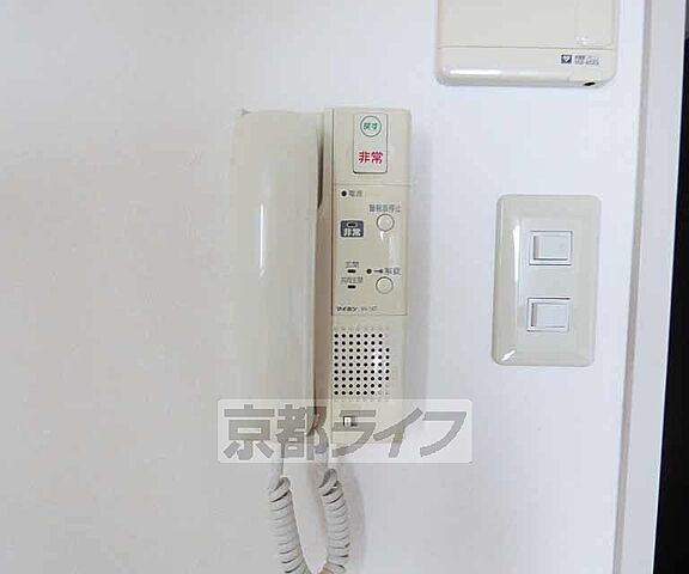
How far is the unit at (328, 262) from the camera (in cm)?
25.7
